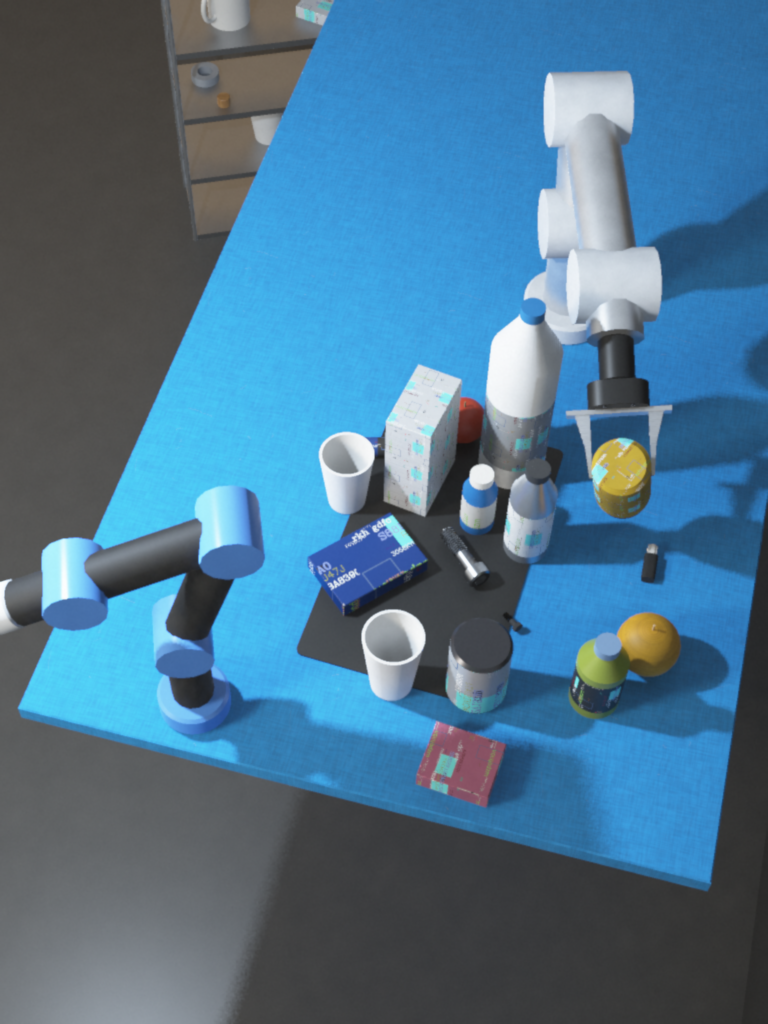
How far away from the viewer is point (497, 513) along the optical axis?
2.012 m

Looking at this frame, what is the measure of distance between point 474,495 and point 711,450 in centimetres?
37.0

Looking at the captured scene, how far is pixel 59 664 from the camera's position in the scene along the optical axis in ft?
6.158

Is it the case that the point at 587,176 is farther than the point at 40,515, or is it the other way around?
the point at 40,515

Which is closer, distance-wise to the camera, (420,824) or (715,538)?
(715,538)

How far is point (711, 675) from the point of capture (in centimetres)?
188.4

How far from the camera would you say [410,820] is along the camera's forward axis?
8.848ft

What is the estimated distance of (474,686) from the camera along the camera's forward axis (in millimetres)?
1785

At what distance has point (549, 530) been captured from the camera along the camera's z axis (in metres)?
1.927

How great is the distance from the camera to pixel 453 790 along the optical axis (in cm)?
177.3

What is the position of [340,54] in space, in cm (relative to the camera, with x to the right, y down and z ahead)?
(-7.2, -75.8, 253.0)

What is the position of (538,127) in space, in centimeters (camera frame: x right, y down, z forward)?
(24.7, -61.4, 243.8)

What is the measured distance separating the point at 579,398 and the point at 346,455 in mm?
360

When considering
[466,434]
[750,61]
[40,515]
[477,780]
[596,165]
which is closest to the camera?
[477,780]

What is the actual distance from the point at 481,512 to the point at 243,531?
0.501m

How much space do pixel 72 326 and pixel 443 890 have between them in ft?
4.892

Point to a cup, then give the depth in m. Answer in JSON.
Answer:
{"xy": [392, 646], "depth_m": 1.849}

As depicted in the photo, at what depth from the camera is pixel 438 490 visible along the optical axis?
6.651 feet
